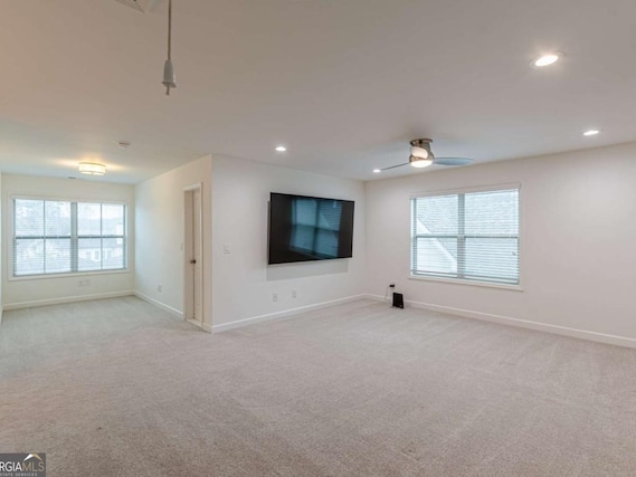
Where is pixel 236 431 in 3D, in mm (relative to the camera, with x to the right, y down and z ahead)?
(-575, 1375, 2377)

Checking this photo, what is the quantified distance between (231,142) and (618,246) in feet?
16.3

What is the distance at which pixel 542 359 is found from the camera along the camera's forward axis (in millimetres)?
3565

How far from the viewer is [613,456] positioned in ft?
6.59

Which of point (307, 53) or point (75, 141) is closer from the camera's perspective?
point (307, 53)

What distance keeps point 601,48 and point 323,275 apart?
16.0 ft

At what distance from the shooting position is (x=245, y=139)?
3.96 metres

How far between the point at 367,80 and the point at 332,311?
4.26m

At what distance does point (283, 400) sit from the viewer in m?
2.81

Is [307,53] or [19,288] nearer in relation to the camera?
[307,53]

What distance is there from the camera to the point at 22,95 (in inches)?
109

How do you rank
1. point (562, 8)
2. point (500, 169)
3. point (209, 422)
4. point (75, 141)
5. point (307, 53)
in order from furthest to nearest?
point (500, 169) → point (75, 141) → point (209, 422) → point (307, 53) → point (562, 8)

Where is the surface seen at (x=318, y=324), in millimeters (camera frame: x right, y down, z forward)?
(9, 1313, 5043)

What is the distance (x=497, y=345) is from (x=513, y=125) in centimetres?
260

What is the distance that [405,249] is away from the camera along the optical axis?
6.23 m

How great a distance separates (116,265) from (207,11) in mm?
7177

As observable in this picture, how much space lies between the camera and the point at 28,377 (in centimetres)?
335

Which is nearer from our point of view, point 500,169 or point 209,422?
point 209,422

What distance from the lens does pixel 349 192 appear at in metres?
6.61

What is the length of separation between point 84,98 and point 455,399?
13.1 ft

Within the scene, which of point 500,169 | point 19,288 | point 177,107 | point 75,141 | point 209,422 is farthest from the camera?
point 19,288

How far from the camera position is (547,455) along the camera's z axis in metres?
2.04

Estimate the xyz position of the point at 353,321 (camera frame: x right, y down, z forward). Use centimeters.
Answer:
(58, 131, 522)
